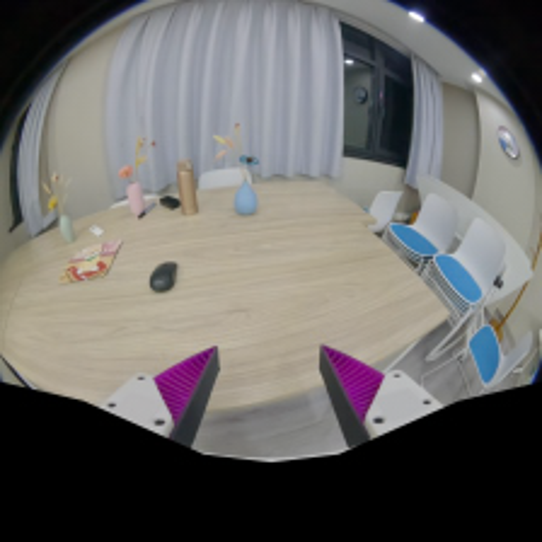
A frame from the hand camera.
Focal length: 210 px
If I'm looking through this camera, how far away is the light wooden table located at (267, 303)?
17.3 in
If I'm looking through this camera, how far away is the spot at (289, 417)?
33.7 in
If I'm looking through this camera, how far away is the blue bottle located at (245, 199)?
27.8 in
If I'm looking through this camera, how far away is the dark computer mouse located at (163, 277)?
17.1 in
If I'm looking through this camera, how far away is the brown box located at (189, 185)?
26.8 in
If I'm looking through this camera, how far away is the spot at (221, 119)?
43.3 in
